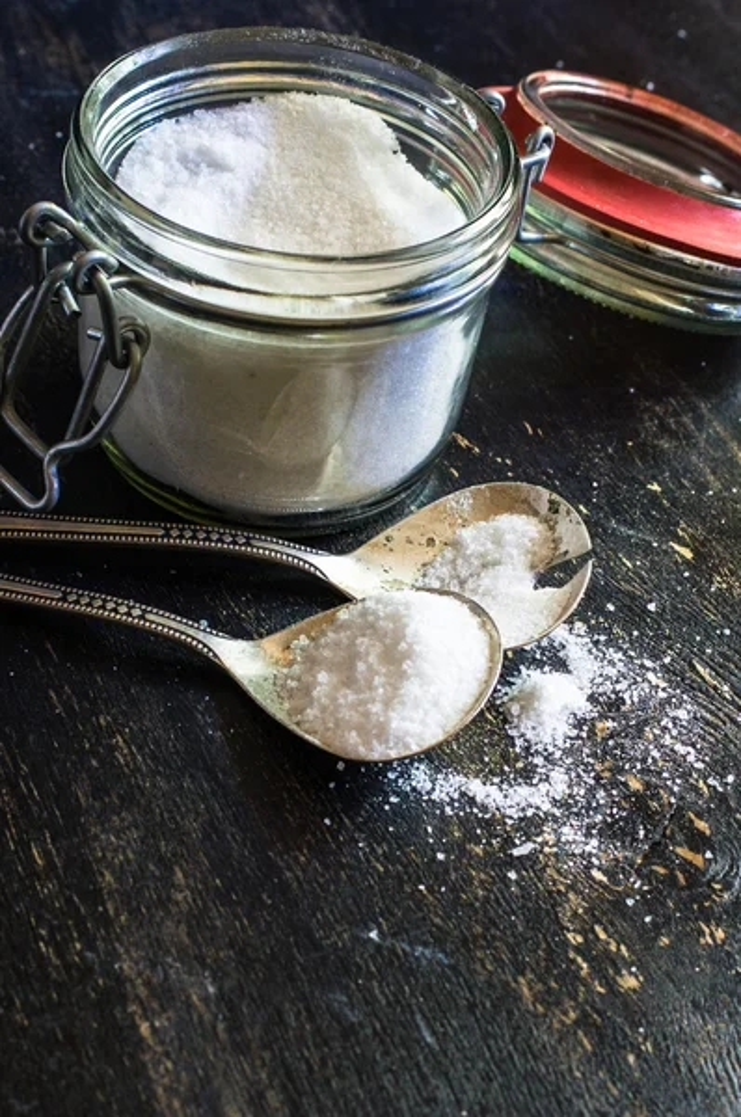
**How far would I have to move to get from pixel (309, 792) to the jar rim at (267, 254) in a straight line? (Unit: cm) Return JSON.**
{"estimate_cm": 11.0}

**Distance of the jar rim from the lens? (Unit: cm) Return JSON.**
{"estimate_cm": 37.2}

**the depth at the salt pile at (289, 179)? (Unit: cm) Return JSON.**
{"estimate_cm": 42.2}

**what is distance of the glass jar to the camera
(Unit: cm) Return JSON.**
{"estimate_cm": 37.9}

